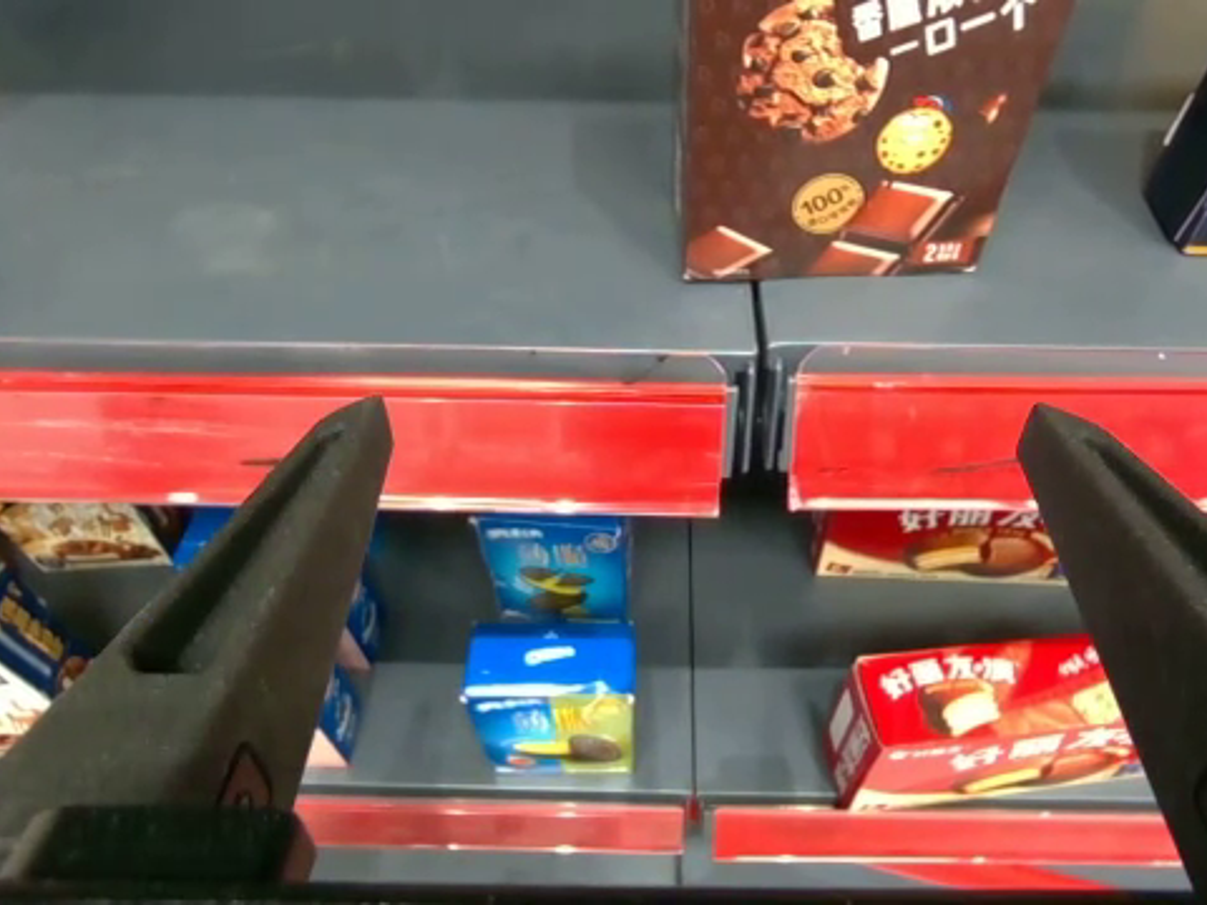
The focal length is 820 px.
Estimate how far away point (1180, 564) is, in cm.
9.1
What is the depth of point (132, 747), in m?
0.067
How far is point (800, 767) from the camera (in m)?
0.589
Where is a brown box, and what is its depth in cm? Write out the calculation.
Location: (861, 99)
Opposite edges: (682, 139), (1022, 139)
Size in pixels = 1022 - 682 = 340 px
Physical size ≈ 9.6 cm
Depth = focal length * physical size / size in pixels = 820 * 9.6 / 340 = 23.2 cm
